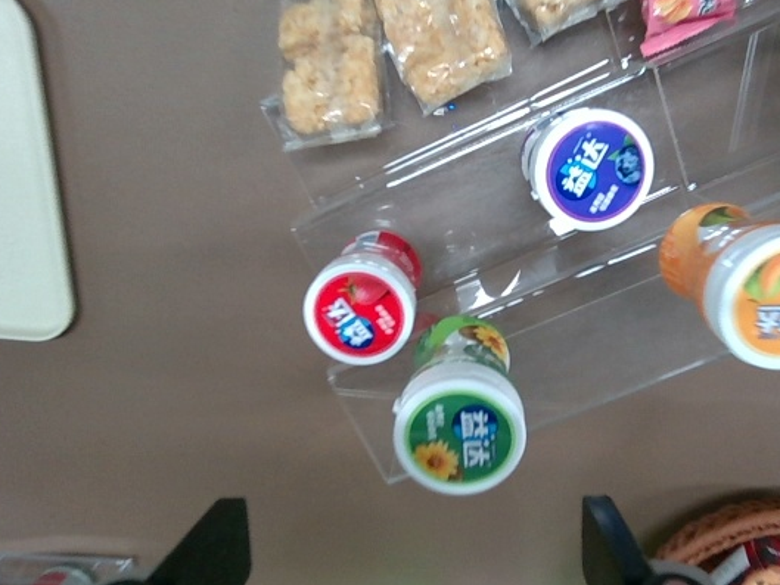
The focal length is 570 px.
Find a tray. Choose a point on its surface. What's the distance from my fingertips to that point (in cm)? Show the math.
Where the fingertips would meet: pixel (420, 502), depth ≈ 15.5 cm
Tray: pixel (18, 176), depth ≈ 43.1 cm
Forward = object depth − fingertip depth = 43.1 − 15.5 = 27.6 cm
Right of the fingertips ≈ -32.6 cm
Down from the fingertips ≈ -15.4 cm
Straight-line distance = √(forward² + right² + down²) = √(27.6² + (-32.6)² + (-15.4)²) = 45.4 cm
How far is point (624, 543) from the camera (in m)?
0.11
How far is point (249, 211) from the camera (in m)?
0.44
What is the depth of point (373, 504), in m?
0.52
